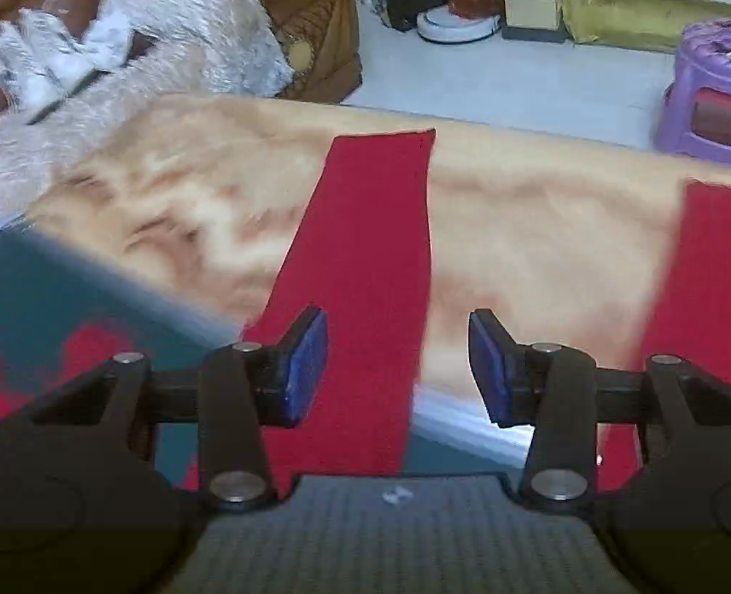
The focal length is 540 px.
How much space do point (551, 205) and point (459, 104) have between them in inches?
45.17

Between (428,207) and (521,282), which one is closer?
(521,282)

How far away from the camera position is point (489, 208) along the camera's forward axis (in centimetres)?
41.9

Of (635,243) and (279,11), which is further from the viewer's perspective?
(279,11)

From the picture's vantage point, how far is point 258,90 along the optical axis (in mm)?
1208

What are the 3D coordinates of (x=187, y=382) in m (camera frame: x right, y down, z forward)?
(-0.031, 0.016, 0.091)

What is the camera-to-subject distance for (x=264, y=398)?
95 mm

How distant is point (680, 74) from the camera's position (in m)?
0.926

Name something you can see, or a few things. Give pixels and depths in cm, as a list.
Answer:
- purple stool [726, 88]: 84.0 cm
- white throw [30, 43]: 103.1 cm
- marble table [541, 219]: 39.9 cm

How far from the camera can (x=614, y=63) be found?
1.408m

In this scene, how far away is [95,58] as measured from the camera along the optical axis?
107.9 centimetres

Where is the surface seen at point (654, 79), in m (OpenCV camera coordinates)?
(0.841, -0.604, 1.311)

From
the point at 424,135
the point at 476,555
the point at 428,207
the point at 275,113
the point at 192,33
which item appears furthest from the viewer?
the point at 192,33

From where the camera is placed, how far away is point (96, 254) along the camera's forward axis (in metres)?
0.492

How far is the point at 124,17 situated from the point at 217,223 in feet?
3.307

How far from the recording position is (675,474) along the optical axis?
2.25 inches

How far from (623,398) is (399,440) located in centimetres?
21.9

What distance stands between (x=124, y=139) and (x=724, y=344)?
70.1 centimetres
